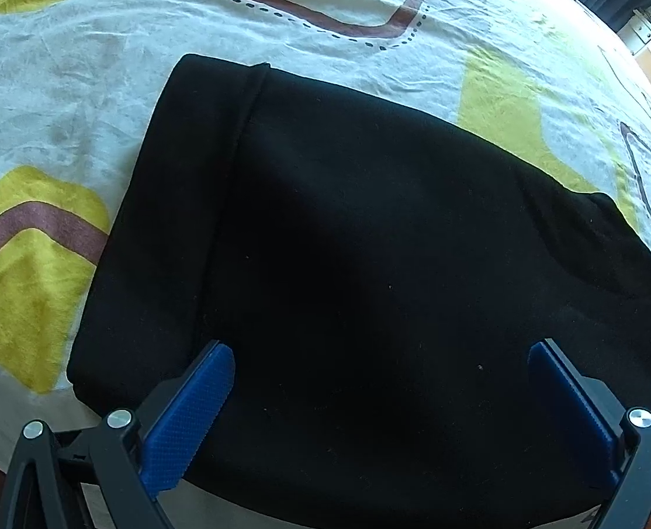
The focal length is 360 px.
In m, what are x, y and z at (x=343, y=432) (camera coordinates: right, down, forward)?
(0.004, 0.051, 0.101)

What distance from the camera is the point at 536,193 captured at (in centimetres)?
17.5

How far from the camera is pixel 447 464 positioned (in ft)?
0.33

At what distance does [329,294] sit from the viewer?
110 mm

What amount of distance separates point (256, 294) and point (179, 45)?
15.3 centimetres

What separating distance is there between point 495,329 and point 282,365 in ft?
0.26

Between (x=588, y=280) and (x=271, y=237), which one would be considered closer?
(x=271, y=237)

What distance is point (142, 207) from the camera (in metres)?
0.12

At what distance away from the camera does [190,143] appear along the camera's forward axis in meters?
0.12

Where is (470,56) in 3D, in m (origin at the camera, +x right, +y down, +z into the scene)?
(0.120, -0.181, 0.257)

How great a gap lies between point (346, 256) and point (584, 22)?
3.787ft

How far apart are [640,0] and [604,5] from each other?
14.67 inches

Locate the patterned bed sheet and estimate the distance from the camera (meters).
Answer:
(276, 39), 0.189 meters

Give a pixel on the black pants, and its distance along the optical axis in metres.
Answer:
(383, 261), 0.114 metres

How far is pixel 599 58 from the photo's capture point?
1.713 feet

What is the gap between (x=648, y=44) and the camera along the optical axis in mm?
1381

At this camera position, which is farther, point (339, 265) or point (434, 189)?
point (434, 189)

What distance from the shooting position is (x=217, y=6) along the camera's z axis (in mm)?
187

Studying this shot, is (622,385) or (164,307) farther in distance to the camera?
(622,385)
